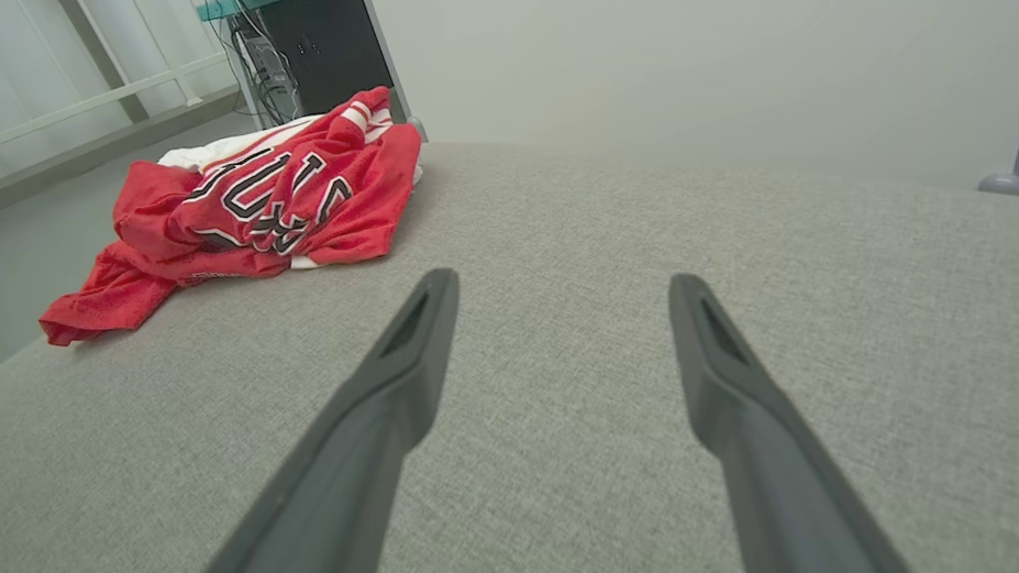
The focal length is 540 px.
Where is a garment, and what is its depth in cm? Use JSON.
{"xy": [255, 208], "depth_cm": 34.3}
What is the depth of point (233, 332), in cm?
31.8
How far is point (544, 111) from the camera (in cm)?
86.3
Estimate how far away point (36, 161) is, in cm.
222.9
